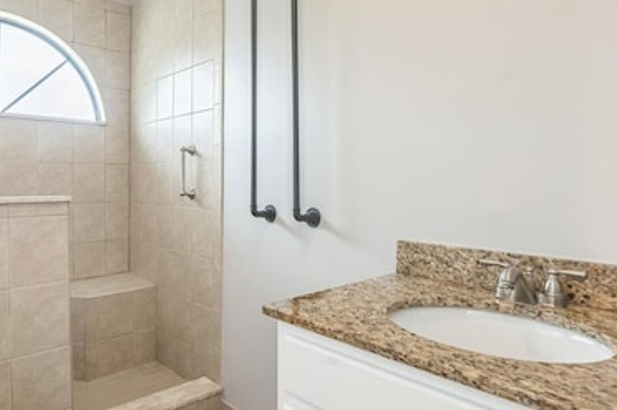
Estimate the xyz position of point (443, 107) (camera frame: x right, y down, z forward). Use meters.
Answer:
(0.40, -0.30, 1.37)

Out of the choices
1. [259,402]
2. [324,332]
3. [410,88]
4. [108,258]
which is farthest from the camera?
[108,258]

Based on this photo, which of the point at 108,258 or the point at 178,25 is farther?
the point at 108,258

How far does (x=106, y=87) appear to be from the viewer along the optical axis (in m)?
2.93

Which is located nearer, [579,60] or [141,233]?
[579,60]

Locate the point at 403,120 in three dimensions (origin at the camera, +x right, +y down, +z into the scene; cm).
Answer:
(30, -28, 146)

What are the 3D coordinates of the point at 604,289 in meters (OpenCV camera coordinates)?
(0.68, 0.19, 1.11)

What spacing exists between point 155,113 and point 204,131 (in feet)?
2.08

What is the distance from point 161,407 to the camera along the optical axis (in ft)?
6.79

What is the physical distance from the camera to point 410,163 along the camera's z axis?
57.2 inches

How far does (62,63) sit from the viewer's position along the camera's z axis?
2.79 m

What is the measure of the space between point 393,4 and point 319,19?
34 cm

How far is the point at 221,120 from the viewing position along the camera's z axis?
2.21m

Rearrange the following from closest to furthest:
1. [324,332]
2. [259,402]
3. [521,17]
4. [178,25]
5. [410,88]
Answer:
1. [324,332]
2. [521,17]
3. [410,88]
4. [259,402]
5. [178,25]

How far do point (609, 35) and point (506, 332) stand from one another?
73 cm

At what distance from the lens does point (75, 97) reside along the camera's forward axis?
2.86 meters

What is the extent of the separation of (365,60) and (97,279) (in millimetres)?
2305

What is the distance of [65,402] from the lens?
1.73m

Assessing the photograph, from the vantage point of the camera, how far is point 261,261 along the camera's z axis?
79.4 inches

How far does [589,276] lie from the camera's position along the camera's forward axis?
1.13 meters

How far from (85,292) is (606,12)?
2737 mm

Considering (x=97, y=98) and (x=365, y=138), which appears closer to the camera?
(x=365, y=138)

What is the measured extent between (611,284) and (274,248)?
3.93 feet
